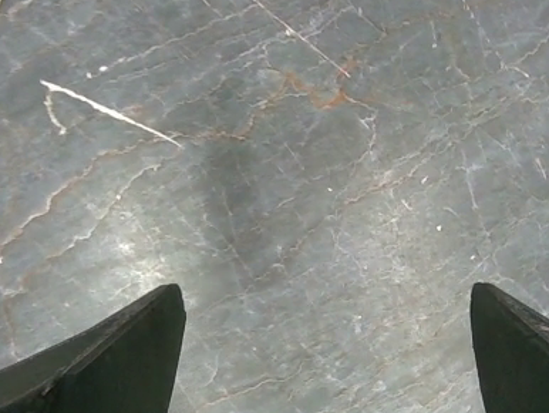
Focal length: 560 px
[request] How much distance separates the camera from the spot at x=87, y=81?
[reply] About 10.6 inches
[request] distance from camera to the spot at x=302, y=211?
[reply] About 11.2 inches
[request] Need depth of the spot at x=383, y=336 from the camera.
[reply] About 11.6 inches
